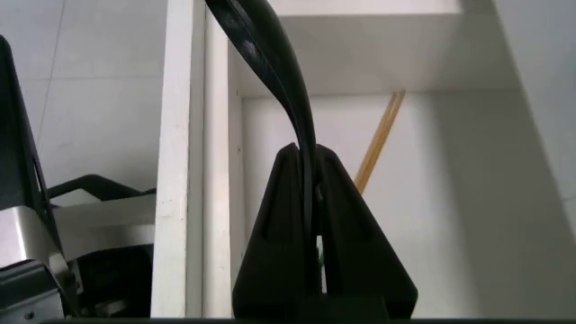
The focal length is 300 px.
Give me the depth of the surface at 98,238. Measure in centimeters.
42.9 cm
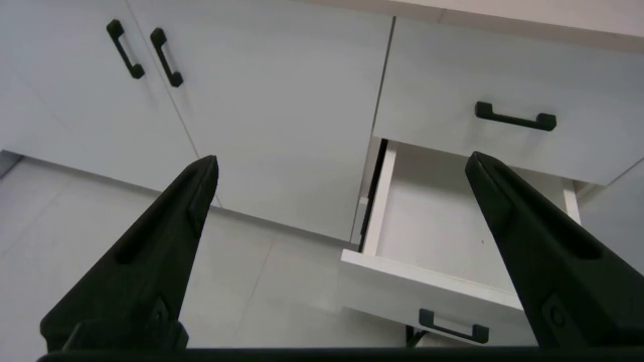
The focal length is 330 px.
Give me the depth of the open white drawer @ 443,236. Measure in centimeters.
63.7 cm
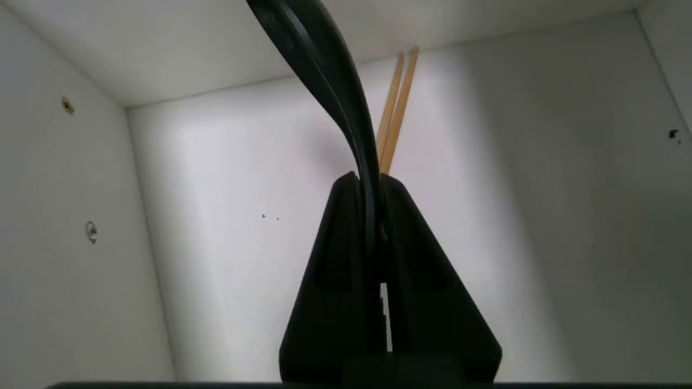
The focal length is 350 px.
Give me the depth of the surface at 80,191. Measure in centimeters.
16.1 cm
